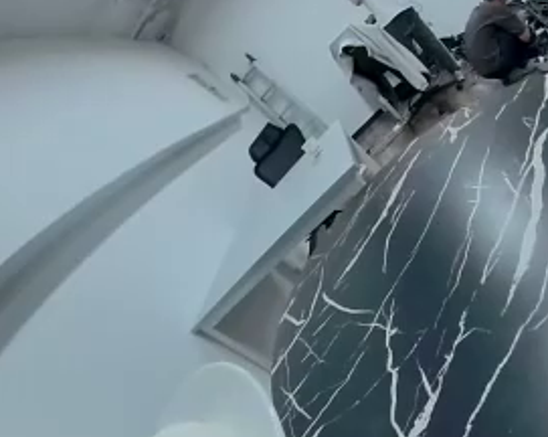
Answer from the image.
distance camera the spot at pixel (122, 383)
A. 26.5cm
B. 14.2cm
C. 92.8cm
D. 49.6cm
C
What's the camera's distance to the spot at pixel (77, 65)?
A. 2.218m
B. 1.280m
A
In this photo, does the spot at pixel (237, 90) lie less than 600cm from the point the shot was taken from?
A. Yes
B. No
A
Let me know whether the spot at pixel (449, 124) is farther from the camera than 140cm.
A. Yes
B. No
B
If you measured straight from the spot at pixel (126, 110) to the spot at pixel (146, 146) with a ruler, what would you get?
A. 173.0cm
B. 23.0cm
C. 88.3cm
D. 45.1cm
D
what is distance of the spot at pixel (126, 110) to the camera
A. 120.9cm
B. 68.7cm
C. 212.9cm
C
